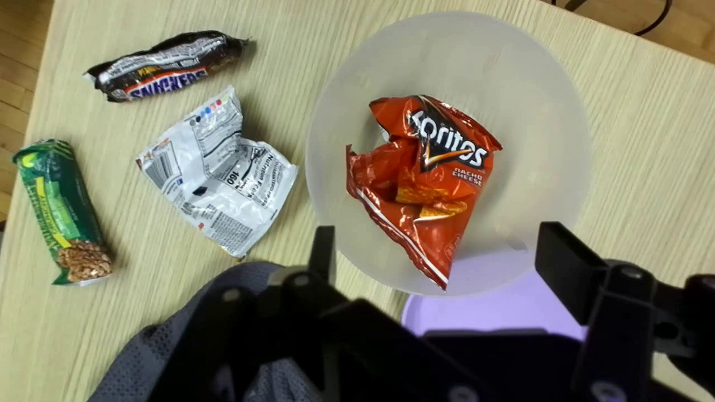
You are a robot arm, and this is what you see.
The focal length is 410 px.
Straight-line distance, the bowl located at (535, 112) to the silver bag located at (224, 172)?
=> Straight line: 26.4 cm.
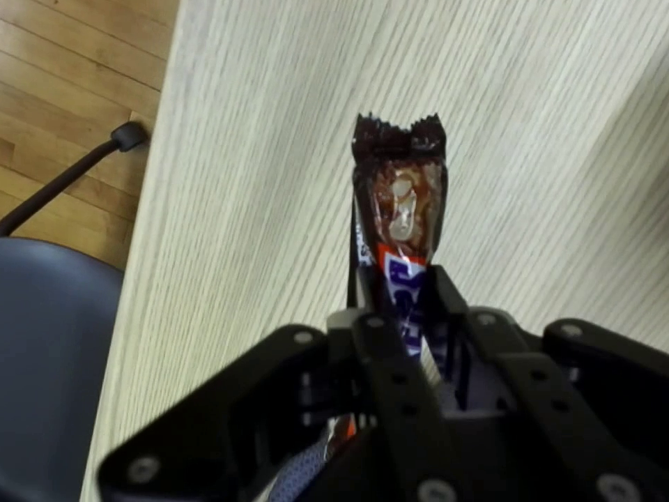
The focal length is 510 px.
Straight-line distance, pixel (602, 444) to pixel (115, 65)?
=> Straight line: 100.6 cm.
